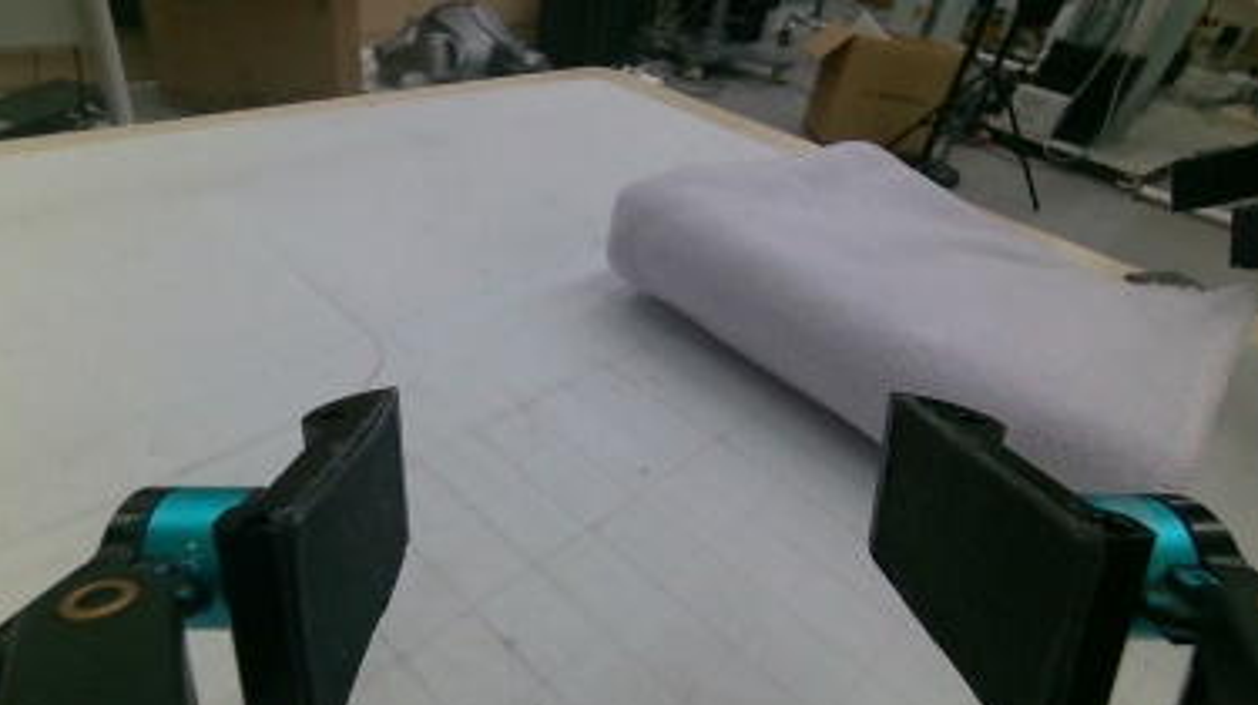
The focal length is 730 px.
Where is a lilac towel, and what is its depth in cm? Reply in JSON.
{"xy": [850, 276], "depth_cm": 23.7}
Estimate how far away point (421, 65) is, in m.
2.317
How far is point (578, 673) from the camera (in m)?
0.158
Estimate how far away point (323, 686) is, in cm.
7.1
